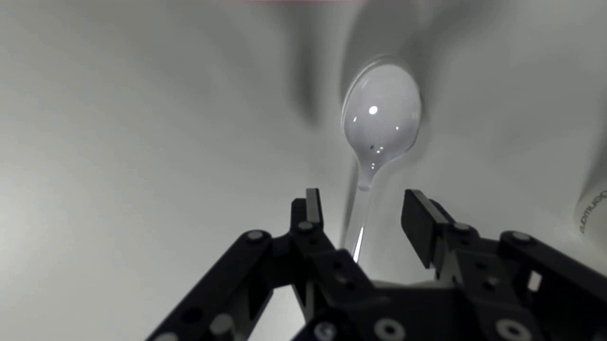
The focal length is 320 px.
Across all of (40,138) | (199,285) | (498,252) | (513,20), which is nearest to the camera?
(199,285)

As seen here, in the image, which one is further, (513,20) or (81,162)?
(81,162)

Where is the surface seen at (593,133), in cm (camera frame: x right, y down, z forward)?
(15.7, -2.0, 17.3)

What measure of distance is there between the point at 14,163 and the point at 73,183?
0.124 feet

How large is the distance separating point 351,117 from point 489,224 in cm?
11.3

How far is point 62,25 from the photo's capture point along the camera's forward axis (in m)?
0.168

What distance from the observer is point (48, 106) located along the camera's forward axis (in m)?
0.189

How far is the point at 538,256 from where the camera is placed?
10.5 centimetres

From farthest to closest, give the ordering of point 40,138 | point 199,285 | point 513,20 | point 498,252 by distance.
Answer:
point 40,138, point 513,20, point 498,252, point 199,285

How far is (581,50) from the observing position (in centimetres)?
15.6

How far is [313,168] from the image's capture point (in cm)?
19.5

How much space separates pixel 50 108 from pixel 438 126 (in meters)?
0.222

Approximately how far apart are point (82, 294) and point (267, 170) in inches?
7.56

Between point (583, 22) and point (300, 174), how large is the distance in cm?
15.6

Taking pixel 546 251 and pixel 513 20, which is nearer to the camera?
pixel 546 251

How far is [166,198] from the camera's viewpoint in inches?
8.32

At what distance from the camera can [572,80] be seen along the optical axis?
0.533 ft

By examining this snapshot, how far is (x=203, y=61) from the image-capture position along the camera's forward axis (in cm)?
17.1

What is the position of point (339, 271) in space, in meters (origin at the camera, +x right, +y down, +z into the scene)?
(0.011, 0.028, 0.091)

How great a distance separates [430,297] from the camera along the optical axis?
0.085 meters

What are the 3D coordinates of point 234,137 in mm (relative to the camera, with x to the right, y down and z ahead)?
(-37, -19, 189)

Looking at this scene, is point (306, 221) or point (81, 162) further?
point (81, 162)

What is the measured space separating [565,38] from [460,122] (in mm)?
58
